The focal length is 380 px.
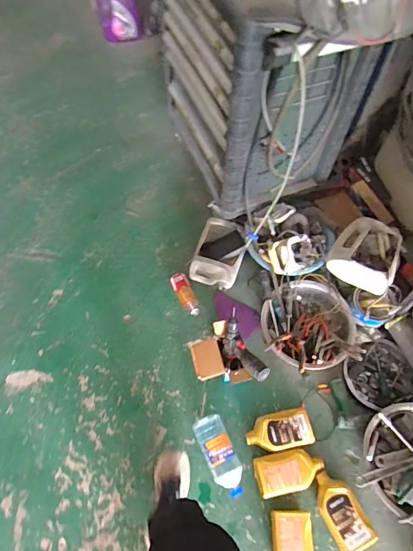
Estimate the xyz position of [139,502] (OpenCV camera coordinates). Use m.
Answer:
(-0.214, 0.724, 1.229)

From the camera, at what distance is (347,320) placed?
4.755 feet

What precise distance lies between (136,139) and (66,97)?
0.545 meters

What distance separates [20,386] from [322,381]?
43.09 inches

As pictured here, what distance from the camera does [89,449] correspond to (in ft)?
4.259

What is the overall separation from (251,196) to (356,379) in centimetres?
79.7

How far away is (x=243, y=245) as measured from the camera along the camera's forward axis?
1565 millimetres

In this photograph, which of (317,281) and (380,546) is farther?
(317,281)

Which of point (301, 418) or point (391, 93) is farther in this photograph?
point (391, 93)

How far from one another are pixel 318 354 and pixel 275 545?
59.5 cm

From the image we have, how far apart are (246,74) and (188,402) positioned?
3.526 ft

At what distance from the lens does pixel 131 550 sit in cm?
116.6

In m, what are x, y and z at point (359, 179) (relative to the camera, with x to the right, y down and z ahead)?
(0.674, -0.423, 1.699)

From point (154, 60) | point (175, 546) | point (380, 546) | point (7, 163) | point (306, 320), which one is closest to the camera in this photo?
point (175, 546)

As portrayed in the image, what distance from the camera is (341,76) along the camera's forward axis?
1216mm

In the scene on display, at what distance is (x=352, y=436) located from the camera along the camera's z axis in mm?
1288

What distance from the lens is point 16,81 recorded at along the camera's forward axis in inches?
86.46

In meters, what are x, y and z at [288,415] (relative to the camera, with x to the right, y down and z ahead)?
(0.279, 0.473, 1.304)

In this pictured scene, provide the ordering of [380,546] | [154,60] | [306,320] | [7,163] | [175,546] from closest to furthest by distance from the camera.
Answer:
[175,546] → [380,546] → [306,320] → [7,163] → [154,60]

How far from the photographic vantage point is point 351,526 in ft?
3.748

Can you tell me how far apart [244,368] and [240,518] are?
462 millimetres

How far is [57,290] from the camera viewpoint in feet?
5.204

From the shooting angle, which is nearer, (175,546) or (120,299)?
(175,546)
